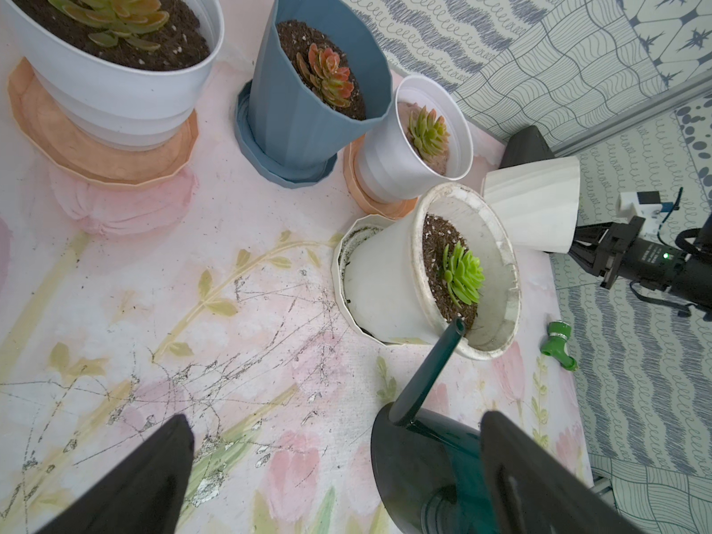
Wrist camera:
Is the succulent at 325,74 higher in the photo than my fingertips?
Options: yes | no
yes
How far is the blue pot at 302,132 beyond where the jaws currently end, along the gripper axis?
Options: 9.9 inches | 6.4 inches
9.9 inches
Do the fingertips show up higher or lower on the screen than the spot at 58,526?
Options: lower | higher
higher
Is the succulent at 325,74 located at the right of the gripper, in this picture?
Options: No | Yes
No
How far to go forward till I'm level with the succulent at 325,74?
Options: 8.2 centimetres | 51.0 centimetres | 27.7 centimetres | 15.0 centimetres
27.7 centimetres
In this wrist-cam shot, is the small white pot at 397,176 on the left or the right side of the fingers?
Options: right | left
right
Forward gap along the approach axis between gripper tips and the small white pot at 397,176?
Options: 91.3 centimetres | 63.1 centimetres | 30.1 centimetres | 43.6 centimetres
30.1 centimetres
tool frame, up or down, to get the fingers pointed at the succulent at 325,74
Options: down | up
up
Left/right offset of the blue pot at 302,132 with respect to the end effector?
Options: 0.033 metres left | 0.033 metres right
0.033 metres left
